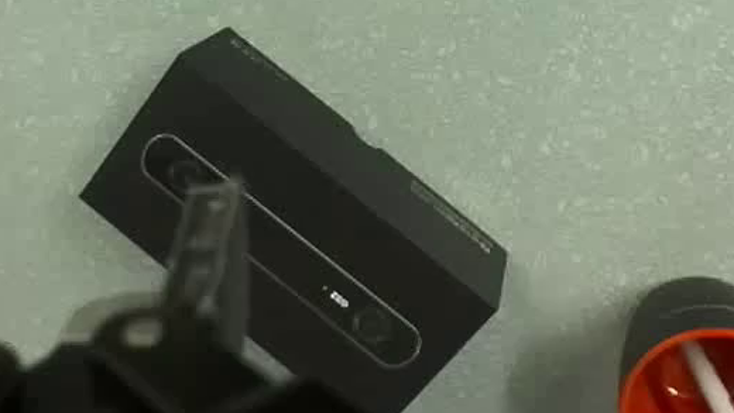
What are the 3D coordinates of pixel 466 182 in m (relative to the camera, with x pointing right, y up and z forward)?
(0.055, 0.014, 0.579)

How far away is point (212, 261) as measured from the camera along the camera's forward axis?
0.13 m

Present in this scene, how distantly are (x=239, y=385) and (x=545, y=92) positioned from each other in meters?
0.47

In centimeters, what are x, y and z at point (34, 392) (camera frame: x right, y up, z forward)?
(-3.6, -2.0, 11.3)

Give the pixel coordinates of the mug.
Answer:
[683, 309]

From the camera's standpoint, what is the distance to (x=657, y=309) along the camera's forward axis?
542 millimetres

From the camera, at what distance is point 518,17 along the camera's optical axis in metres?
0.54

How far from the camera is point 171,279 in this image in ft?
0.42

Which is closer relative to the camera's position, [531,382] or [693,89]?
[693,89]

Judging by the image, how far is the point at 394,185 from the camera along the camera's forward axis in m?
0.55

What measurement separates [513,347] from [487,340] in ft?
0.05

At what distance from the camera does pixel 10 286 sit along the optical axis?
0.67m

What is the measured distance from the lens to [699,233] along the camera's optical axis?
1.843 ft

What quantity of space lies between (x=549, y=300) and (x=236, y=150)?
20.0 centimetres

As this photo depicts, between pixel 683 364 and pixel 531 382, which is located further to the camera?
pixel 531 382

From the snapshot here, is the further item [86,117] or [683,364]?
[86,117]

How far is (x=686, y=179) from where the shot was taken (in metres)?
0.55

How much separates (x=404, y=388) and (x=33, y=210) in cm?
26.6
